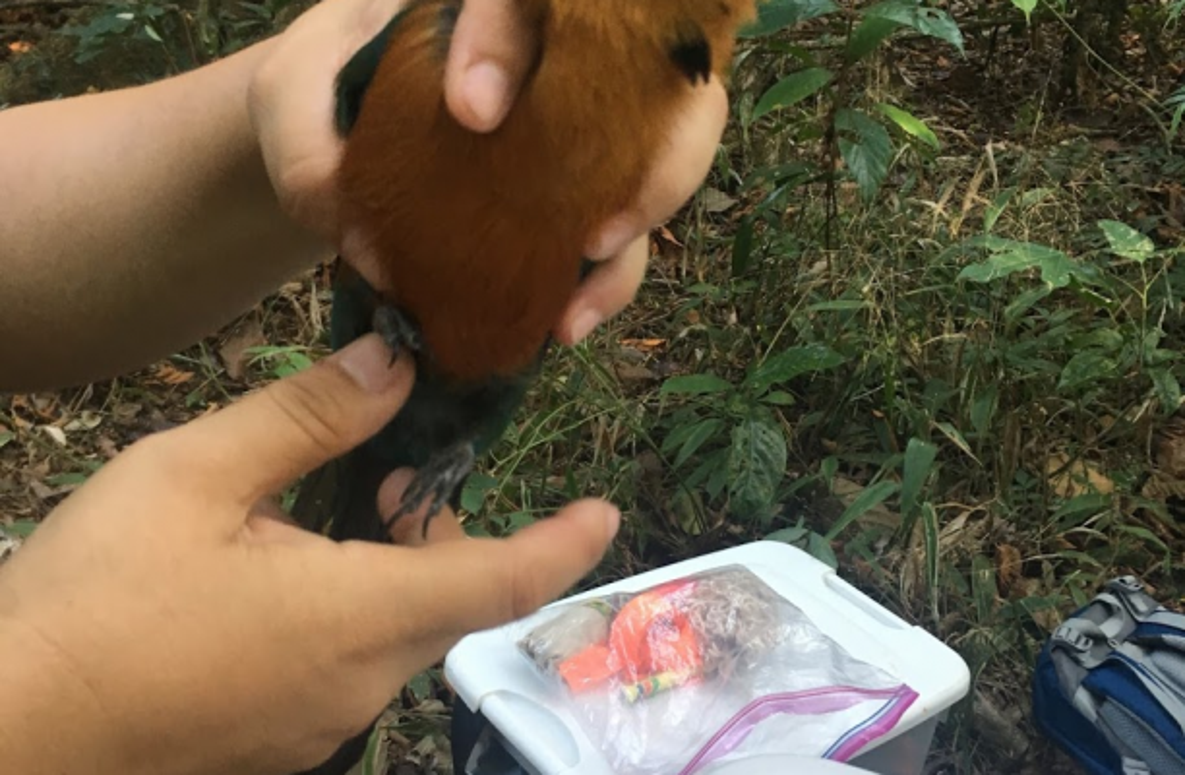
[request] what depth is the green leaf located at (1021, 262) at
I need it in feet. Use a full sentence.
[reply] In this image, the depth of the green leaf located at (1021, 262) is roughly 6 feet.
